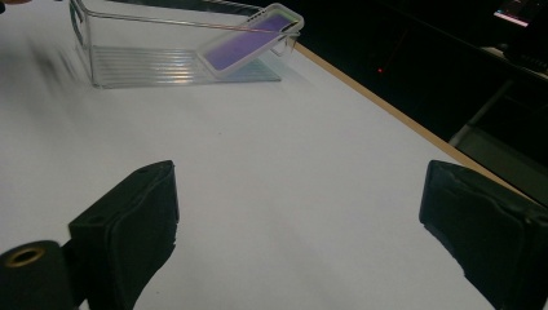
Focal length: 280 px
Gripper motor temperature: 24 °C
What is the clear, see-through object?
It is a clear plastic bin.

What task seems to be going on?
The gripper may be putting a flat item into a container or taking it out, though the photo alone doesn't settle which.

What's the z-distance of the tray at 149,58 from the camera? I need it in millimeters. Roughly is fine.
The camera is 353mm from the tray at 149,58.

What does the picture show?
Two dark gripper fingers are over a white table, with a clear plastic bin holding a purple item with a pale border near the far edge.

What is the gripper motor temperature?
24 °C

